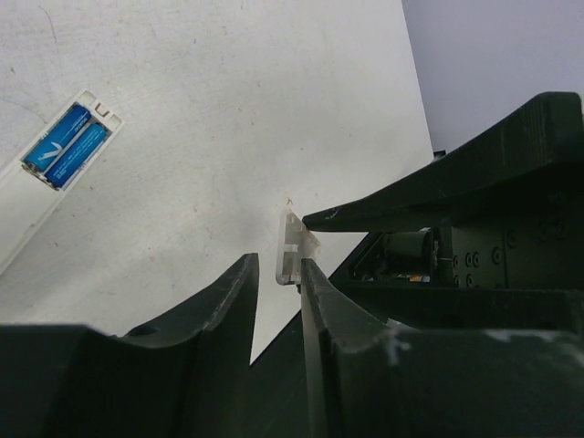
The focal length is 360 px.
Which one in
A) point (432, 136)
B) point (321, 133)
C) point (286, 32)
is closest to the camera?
point (286, 32)

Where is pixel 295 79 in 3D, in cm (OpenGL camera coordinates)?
(0.5, 15.1, -37.8)

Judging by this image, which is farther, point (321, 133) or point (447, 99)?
point (447, 99)

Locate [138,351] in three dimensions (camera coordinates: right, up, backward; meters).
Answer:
(-0.018, -0.015, -0.042)

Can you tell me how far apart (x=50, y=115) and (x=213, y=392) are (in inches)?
8.16

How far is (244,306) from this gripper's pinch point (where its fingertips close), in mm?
33

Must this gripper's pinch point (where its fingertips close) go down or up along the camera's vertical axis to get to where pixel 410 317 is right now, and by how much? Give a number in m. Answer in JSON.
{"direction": "down", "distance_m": 0.018}

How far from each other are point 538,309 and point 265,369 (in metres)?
0.281

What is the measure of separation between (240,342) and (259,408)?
9.99 inches

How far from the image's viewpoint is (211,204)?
29.4 cm

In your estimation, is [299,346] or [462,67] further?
[462,67]

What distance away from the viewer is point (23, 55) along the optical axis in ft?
0.654

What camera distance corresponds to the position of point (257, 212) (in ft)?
1.094

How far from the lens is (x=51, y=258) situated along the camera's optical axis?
0.207 metres

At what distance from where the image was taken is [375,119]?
51.1 centimetres

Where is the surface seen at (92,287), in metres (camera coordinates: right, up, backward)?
(-0.124, -0.041, -0.224)

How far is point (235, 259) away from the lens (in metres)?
0.312

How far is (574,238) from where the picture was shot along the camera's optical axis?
0.335ft

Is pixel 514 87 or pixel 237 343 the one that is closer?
pixel 237 343

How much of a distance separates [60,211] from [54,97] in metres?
0.068

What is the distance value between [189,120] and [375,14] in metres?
0.389

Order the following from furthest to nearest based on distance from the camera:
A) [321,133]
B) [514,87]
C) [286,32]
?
[514,87], [321,133], [286,32]

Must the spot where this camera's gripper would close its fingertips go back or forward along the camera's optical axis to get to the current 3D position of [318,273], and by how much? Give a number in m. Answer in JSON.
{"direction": "back", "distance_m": 0.029}

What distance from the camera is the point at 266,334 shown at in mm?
339

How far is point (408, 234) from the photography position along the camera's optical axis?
1.584 ft

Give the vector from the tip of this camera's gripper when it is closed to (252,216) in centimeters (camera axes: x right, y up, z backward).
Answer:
(-2.9, 2.3, -17.9)

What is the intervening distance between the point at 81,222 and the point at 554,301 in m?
0.236
